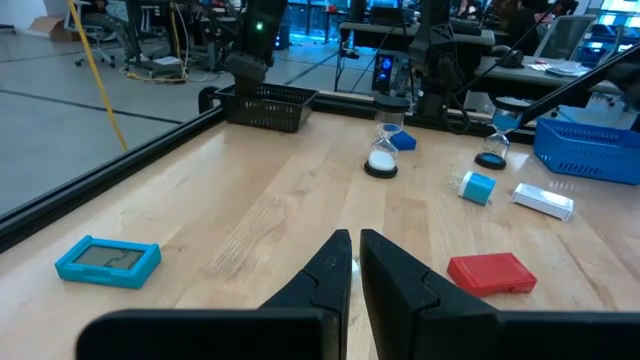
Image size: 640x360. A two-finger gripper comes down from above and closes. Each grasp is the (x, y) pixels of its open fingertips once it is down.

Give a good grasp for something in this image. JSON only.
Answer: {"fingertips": [[448, 256], [527, 303]]}

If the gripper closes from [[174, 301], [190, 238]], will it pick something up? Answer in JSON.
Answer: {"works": false, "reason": "misses"}

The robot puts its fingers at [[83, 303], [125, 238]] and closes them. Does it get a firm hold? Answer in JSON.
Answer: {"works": true}

